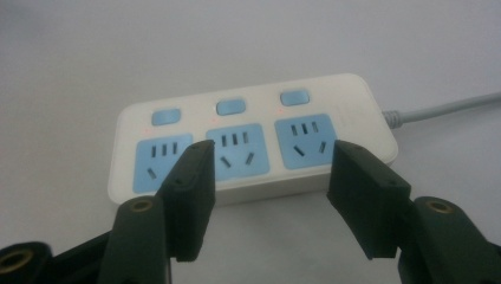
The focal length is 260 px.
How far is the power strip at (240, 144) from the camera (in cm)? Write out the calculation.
Physical size ≈ 16.4 cm
Edge pixels: (111, 163), (385, 124)
Apparent size = √((385 - 111)² + (163 - 124)²) = 277 px
Depth = focal length · physical size / apparent size = 260 · 16.4 / 277 = 15.4 cm
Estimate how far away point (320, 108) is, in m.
0.162
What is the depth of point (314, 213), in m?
0.158
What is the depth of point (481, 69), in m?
0.210
